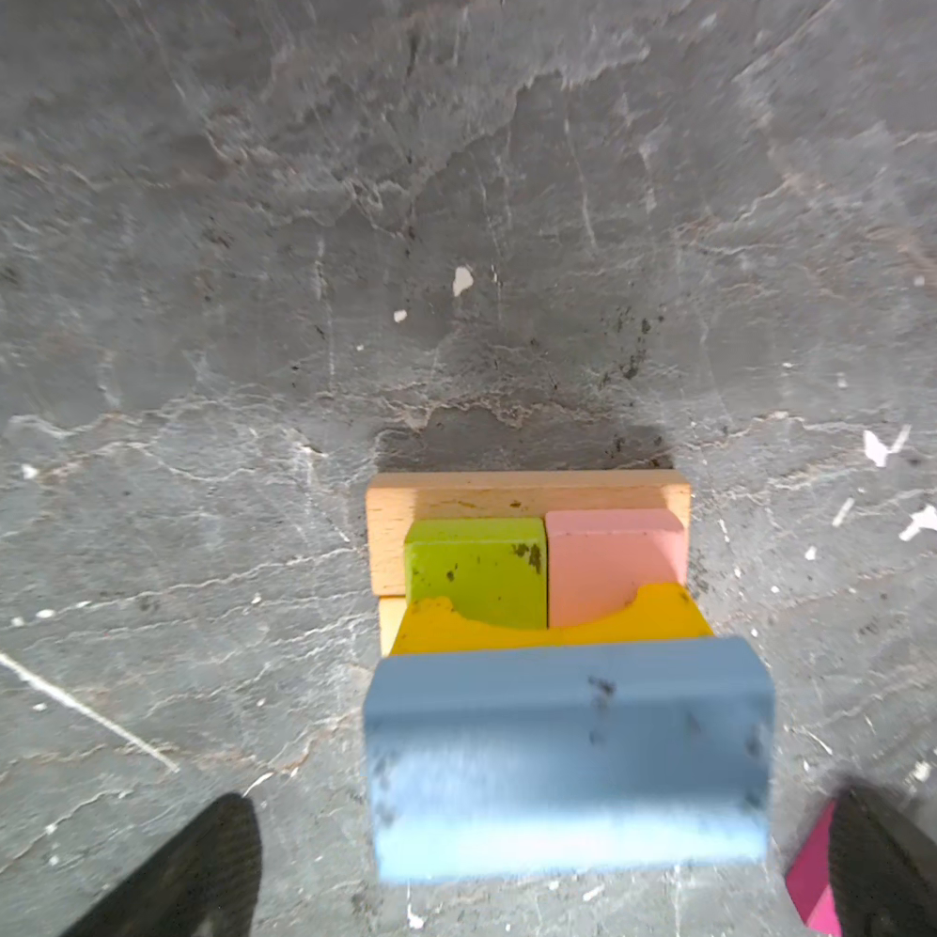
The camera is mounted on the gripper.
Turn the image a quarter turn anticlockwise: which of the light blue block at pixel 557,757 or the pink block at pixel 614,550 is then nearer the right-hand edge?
the light blue block

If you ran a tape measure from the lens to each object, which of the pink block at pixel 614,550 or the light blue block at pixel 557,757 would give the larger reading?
the pink block

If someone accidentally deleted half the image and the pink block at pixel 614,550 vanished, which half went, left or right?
right

